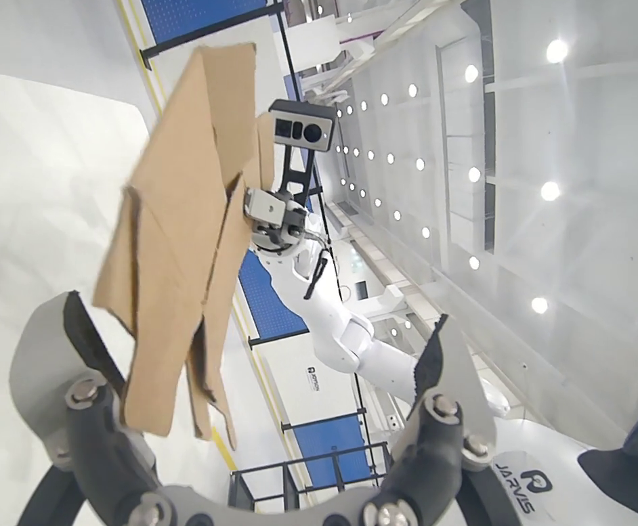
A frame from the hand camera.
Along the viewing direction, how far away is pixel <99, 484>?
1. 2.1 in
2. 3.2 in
1
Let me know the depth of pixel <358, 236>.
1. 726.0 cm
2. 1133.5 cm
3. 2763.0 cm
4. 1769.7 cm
1
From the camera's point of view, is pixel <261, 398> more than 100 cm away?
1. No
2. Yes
2
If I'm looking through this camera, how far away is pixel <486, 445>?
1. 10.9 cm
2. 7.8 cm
2
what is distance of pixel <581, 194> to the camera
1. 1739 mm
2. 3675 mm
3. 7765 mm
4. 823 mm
2
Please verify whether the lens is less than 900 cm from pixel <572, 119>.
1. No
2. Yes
2
